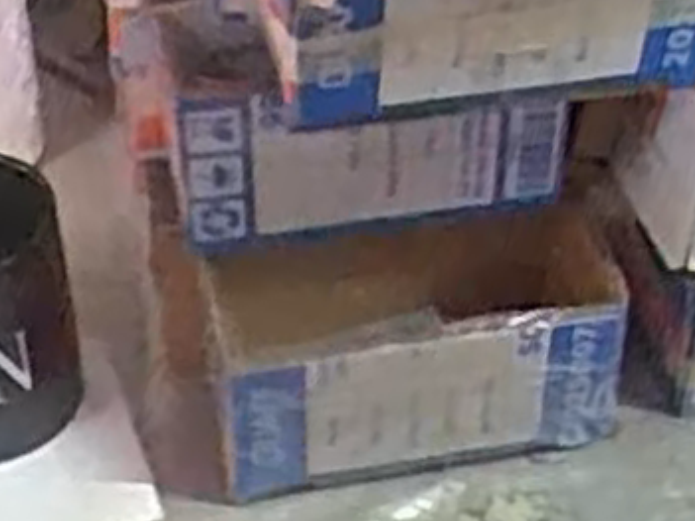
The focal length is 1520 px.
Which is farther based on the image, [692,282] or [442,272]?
[442,272]

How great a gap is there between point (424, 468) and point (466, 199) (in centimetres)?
10.9

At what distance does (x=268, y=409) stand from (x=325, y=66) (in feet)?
0.446

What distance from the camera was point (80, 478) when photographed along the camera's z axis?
60.8 centimetres

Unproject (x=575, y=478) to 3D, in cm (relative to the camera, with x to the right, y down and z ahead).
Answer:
(9.2, 8.8, 61.0)

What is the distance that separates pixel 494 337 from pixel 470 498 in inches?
2.77

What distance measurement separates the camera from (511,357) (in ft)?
1.890

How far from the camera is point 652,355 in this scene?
24.27 inches

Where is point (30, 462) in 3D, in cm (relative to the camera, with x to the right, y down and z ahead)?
(-12.6, 8.0, 61.3)

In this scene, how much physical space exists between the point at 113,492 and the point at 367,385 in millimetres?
111

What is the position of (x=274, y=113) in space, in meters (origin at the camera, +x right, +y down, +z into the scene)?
(-0.026, -0.052, 0.540)

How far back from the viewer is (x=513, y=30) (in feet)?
1.647

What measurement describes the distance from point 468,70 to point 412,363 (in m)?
0.118

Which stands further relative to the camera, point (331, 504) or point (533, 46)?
point (331, 504)

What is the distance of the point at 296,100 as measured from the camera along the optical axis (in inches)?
20.13

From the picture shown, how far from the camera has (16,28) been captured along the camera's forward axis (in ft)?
2.365

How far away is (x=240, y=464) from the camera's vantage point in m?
0.585

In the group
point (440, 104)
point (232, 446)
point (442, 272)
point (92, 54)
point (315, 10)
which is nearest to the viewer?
point (315, 10)

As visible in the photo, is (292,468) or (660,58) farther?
(292,468)

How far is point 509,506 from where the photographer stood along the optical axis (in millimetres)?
594

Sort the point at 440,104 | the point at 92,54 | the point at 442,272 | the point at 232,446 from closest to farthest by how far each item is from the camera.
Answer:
the point at 440,104, the point at 232,446, the point at 442,272, the point at 92,54

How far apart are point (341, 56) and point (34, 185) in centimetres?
18.0

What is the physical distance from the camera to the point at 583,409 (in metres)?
0.607
